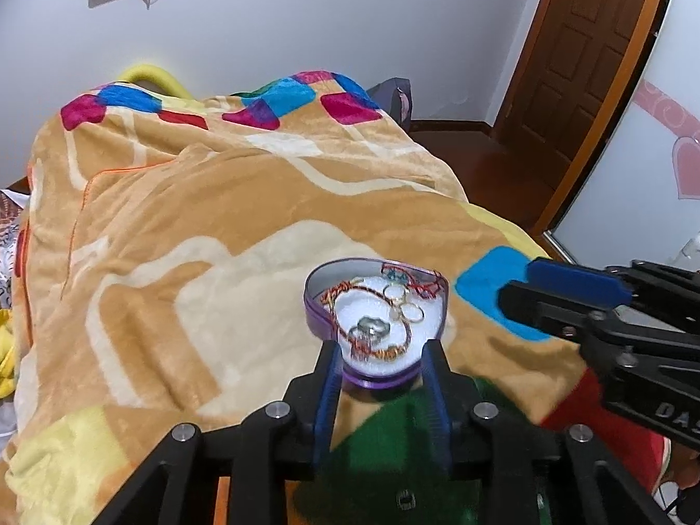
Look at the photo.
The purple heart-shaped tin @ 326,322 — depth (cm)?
Roughly 20.0cm from the viewpoint.
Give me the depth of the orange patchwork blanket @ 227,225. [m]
Depth: 0.253m.
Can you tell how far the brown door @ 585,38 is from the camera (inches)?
About 44.9in from the camera.
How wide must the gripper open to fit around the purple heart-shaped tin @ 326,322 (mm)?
I'd put it at 90mm.
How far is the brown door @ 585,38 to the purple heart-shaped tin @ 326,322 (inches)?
roughly 78.1in
